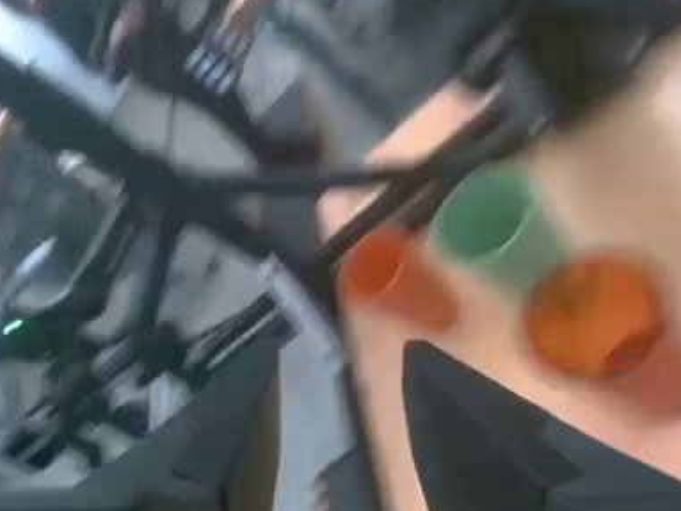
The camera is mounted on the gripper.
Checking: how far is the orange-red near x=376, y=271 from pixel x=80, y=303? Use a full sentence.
The vector from the orange-red near x=376, y=271 to pixel x=80, y=303 has a length of 397 mm.

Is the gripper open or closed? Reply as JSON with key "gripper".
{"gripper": "open"}

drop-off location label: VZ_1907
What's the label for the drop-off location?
The drop-off location label is VZ_1907.

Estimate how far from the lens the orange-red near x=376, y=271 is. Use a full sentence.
The orange-red near x=376, y=271 sits 562 mm from the camera.

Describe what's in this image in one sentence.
A blurry, tilted wrist-camera view of a light tabletop with green and orange-red cups and a round orange object, with dark robot hardware and a cluttered room off to the left.

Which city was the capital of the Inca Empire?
Cusco

